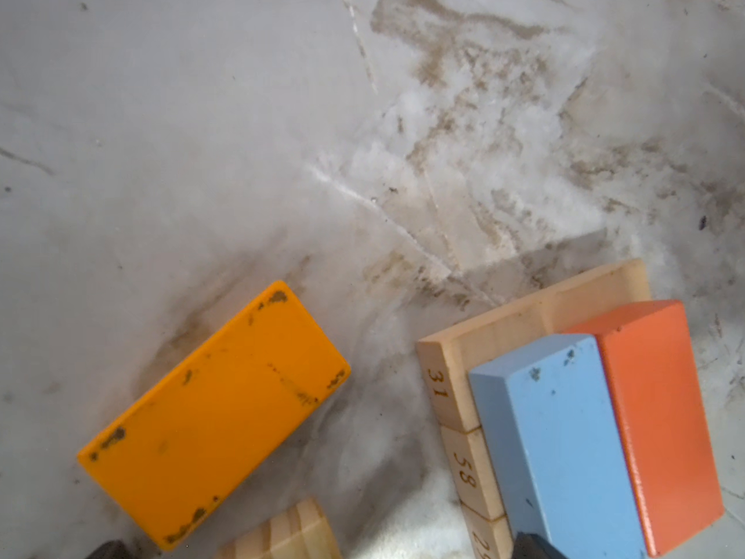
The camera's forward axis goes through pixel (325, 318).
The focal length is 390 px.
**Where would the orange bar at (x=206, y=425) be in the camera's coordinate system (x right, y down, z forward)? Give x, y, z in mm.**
(-27, 18, 90)

